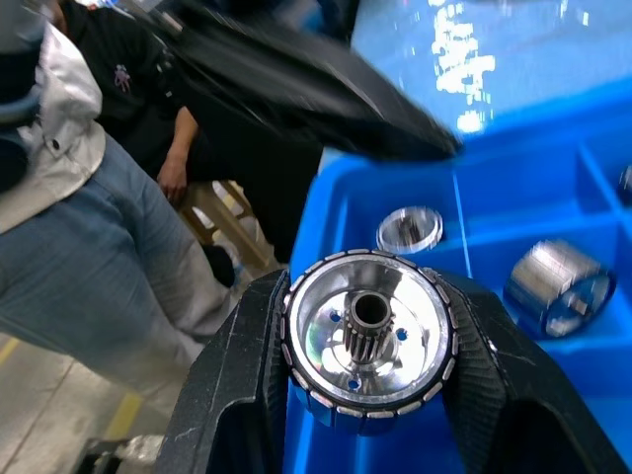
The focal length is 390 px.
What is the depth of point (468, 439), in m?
0.070
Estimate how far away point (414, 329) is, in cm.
7.8
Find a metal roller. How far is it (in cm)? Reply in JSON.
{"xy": [560, 286], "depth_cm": 13.5}
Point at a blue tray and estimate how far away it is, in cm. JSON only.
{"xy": [536, 180], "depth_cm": 18.1}
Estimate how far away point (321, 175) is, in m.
0.208
